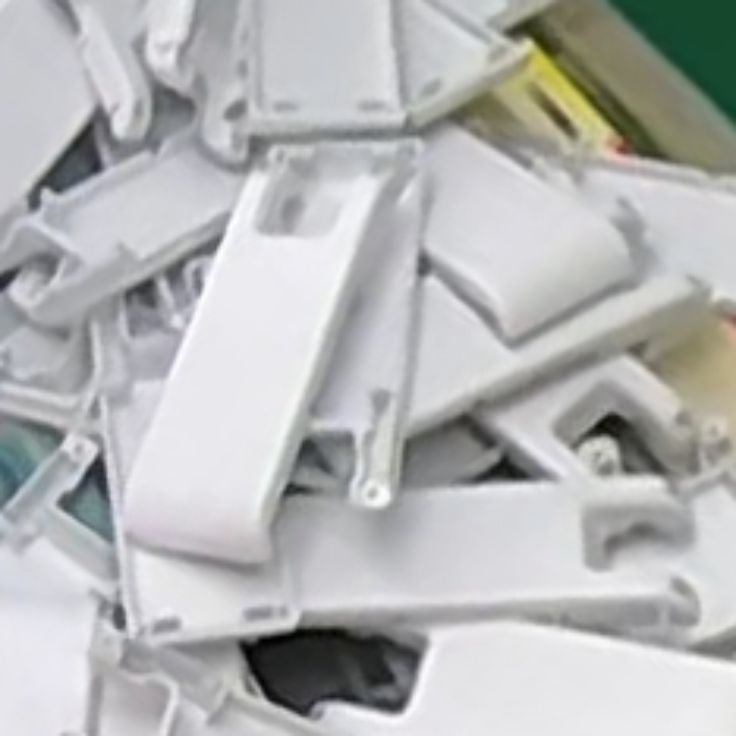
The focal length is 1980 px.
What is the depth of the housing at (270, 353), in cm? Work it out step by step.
Endpoints: (379, 140), (206, 561)
True span: about 10.8 cm
Span in the image = sqrt((379 - 206)^2 + (561 - 140)^2) = 455 px
Distance = focal length * true span / span in the image = 1980 * 10.8 / 455 = 47.0 cm
